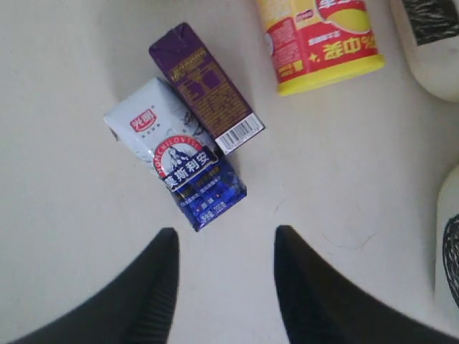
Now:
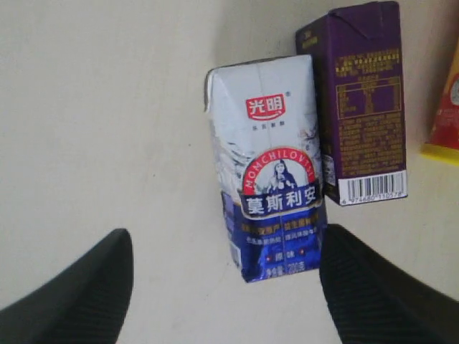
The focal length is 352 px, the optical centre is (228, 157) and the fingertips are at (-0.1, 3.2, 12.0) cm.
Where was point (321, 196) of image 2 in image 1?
[215, 155]
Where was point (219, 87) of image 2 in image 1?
[112, 122]
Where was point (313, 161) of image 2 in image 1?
[195, 137]
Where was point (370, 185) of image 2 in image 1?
[235, 134]
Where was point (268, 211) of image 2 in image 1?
[180, 181]
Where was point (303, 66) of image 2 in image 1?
[153, 86]
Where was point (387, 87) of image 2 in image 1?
[208, 71]
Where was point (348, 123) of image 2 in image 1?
[199, 104]
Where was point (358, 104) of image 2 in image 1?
[198, 90]
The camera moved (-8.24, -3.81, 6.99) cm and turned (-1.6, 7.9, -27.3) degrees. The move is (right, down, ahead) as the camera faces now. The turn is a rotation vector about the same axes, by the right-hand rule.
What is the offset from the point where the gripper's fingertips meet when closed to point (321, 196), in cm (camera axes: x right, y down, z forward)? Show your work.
In image 1: (215, 155)
Lens distortion: small
Without the rotation = (215, 155) rotated by (1.6, -7.9, 27.3) degrees = (172, 128)
Shift in x = 172 − 321 = -149 px
Pixels from centre = 172 − 228 = -56 px
Depth = (focal length × move right − pixels from centre × move ahead) ÷ shift = (352 × (-8.24) − (-56) × 6.99) ÷ (-149) = (-2900.48 − (-391.44)) ÷ (-149) = -2509.04 ÷ (-149) = 16.8 cm
Right of the camera = (x − centre x) × depth ÷ focal length = (321 − 228) × 16.8 ÷ 352 = 4.4 cm
Down from the camera = (y − centre y) × depth ÷ focal length = (196 − 157) × 16.8 ÷ 352 = 1.9 cm
From the fingertips = (right, down, depth) − fingertips = (4.4, 1.9, 16.8) − (-0.1, 3.2, 12.0) = (4.5, -1.3, 4.8) cm
Between the fingers? no
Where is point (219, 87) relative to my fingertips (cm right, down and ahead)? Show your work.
In image 1: (112, 122)
Lens distortion: small
Without the rotation = (112, 122) rotated by (1.6, -7.9, 27.3) degrees = (90, 46)
Shift in x = 90 − 219 = -129 px
Pixels from centre = 90 − 228 = -138 px
Depth = (focal length × move right − pixels from centre × move ahead) ÷ shift = (352 × (-8.24) − (-138) × 6.99) ÷ (-129) = (-2900.48 − (-964.62)) ÷ (-129) = -1935.86 ÷ (-129) = 15.0 cm
Right of the camera = (x − centre x) × depth ÷ focal length = (219 − 228) × 15.0 ÷ 352 = -0.4 cm
Down from the camera = (y − centre y) × depth ÷ focal length = (87 − 157) × 15.0 ÷ 352 = -3.0 cm
From the fingertips = (right, down, depth) − fingertips = (-0.4, -3.0, 15.0) − (-0.1, 3.2, 12.0) = (-0.3, -6.2, 3.0) cm
Between the fingers? no
